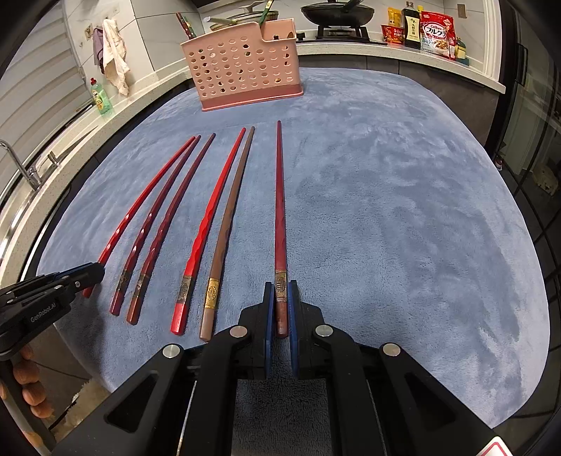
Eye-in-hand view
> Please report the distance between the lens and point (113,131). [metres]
0.391 metres or so.
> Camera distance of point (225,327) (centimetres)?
Looks like 11.8 centimetres.
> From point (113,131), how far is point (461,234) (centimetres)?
About 69.1 centimetres, straight-line.
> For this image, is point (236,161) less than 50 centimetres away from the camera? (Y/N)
Y
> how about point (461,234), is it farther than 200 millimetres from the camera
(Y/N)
N
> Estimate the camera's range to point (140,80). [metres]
Around 0.606 metres.
